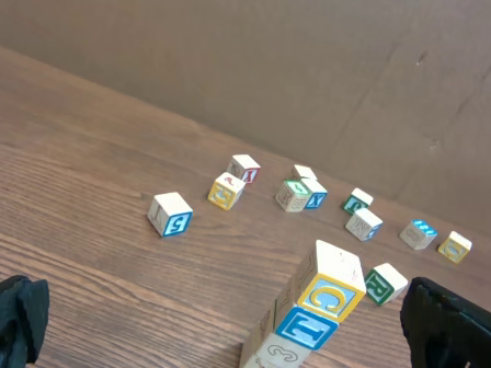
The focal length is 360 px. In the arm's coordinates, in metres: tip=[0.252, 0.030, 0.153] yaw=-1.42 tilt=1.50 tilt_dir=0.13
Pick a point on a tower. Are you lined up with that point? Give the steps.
Tower: pixel (321, 303)
Where the gripper would land, going straight down: below the image
Error right in the image ≈ 0.093 m
Error up in the image ≈ 0.075 m
Image right, in the arm's axes = (cos(yaw), sin(yaw)) = (cos(-1.42), sin(-1.42)) = (0.150, -0.989)
Image up, in the arm's axes = (-sin(yaw), cos(yaw)) = (0.989, 0.150)
Move = error right × image right + error up × image up = 0.093 × (0.150, -0.989) + 0.075 × (0.989, 0.150) = (0.088, -0.081) m
Target = tip + move = (0.252, 0.030) + (0.088, -0.081) = (0.340, -0.051) m
Distance to move = √(0.088² + (-0.081)²) = 0.120 m
Lined up (within 0.02 m)? 0.120 ≥ 0.02, so no
